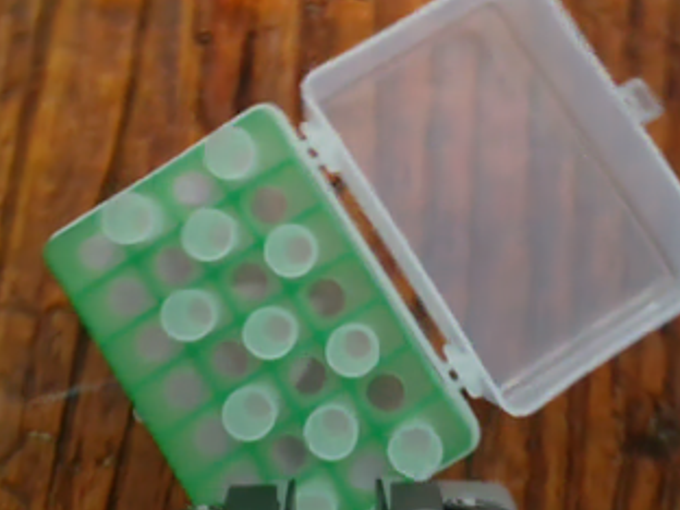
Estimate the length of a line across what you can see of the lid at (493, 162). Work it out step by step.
Actual span ≈ 12.9 cm
Endpoints: (402, 20), (616, 353)
Apparent span = √((616 - 402)² + (353 - 20)²) = 396 px
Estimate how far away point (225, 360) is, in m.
0.295
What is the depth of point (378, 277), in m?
0.295
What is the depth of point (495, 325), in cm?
42.4
